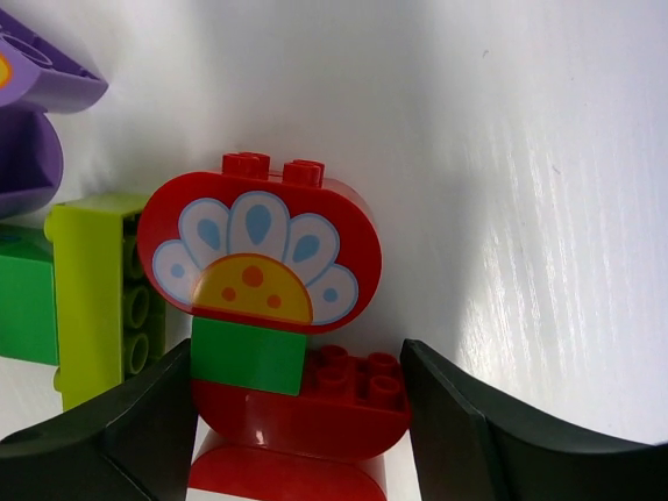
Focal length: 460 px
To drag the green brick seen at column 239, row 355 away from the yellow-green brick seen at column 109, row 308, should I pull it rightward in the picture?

yes

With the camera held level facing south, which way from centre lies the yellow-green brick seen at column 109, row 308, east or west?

east

